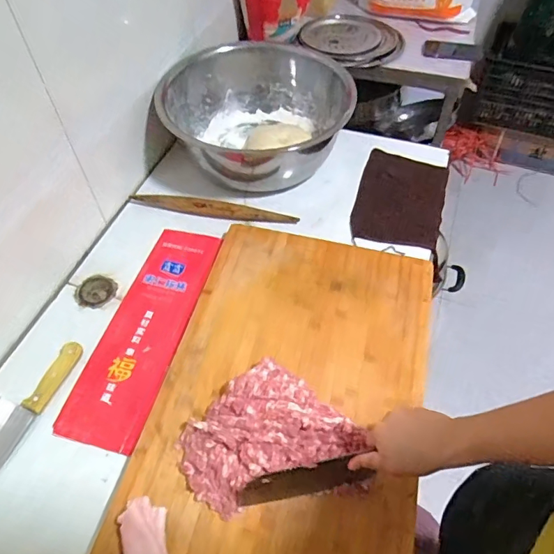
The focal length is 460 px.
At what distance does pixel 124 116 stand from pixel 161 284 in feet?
2.088

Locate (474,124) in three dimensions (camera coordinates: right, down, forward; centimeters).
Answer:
(86.2, -66.7, 199.3)

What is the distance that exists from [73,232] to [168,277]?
0.663 ft

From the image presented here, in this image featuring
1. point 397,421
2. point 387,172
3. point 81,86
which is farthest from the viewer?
point 81,86

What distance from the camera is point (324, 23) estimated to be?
1313 millimetres

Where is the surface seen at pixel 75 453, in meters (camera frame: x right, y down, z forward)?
(-0.278, 0.244, 0.628)

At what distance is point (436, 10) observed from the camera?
126.8cm

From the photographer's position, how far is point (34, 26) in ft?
3.714

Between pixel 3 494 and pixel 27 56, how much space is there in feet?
3.468

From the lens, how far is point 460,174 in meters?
2.082

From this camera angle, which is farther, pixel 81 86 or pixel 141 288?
pixel 81 86

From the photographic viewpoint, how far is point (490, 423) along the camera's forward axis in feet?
1.486

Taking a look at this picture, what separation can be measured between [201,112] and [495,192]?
155.3 centimetres

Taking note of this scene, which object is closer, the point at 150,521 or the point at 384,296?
the point at 150,521

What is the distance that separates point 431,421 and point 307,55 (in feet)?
2.722

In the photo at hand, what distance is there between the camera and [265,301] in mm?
753

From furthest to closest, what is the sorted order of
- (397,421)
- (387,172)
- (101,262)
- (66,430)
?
(387,172) > (101,262) > (66,430) > (397,421)

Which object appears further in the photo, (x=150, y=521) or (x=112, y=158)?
(x=112, y=158)

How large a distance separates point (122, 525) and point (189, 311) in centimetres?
33.6

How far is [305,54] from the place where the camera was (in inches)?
39.70

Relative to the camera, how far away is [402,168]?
103.7 centimetres

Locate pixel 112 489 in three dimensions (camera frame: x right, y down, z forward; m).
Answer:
(-0.217, 0.280, 0.601)

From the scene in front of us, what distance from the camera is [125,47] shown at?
1.160 m
